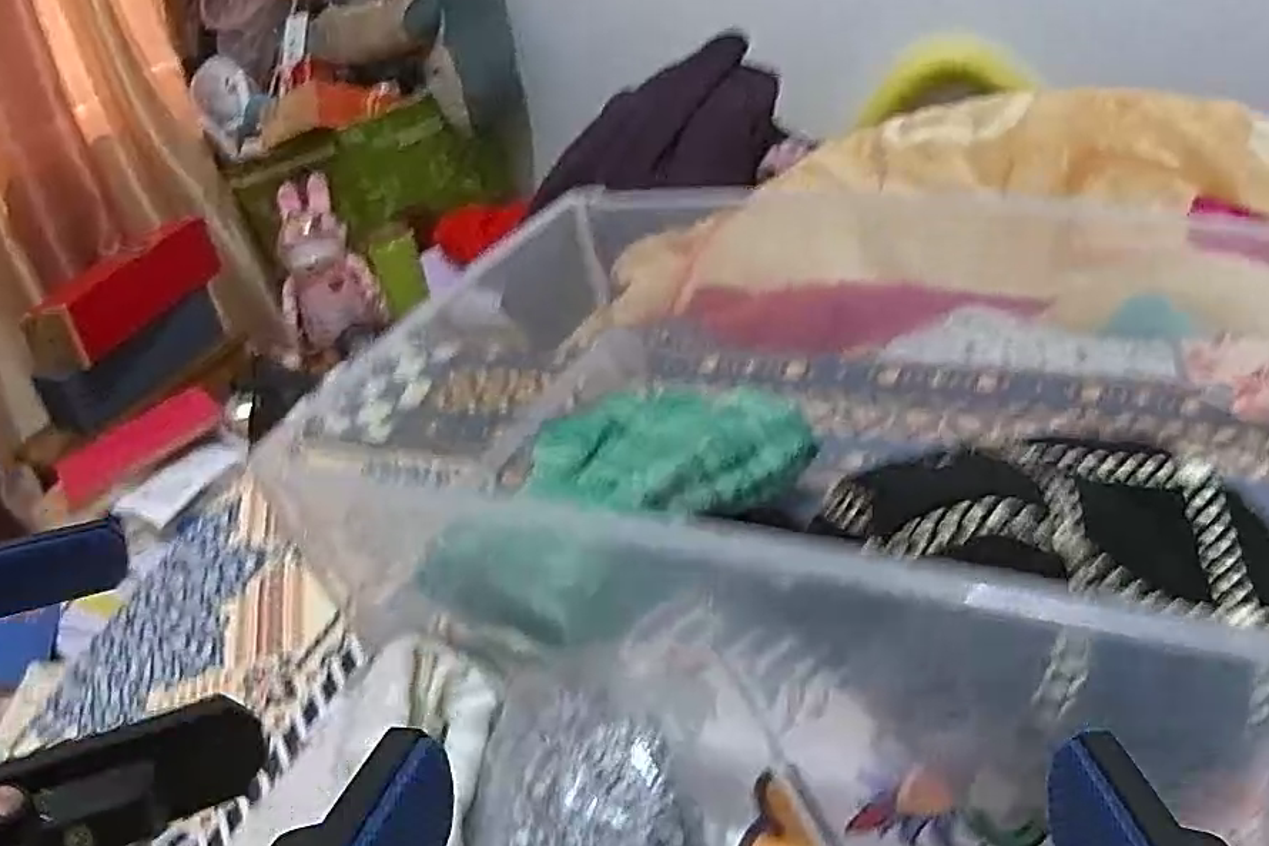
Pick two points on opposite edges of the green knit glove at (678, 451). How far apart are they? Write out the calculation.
Actual span ≈ 8.3 cm
Endpoints: (531, 451), (814, 451)
Apparent span = 814 − 531 = 283 px
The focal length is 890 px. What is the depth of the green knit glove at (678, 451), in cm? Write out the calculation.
Depth = focal length × actual span ÷ apparent span = 890 × 8.3 ÷ 283 = 26.1 cm
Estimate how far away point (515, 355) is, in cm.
28.5
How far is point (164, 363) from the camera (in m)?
1.001
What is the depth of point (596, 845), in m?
0.149
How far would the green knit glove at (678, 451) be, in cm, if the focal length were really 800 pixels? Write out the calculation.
Depth = focal length × actual span ÷ apparent span = 800 × 8.3 ÷ 283 = 23.5 cm
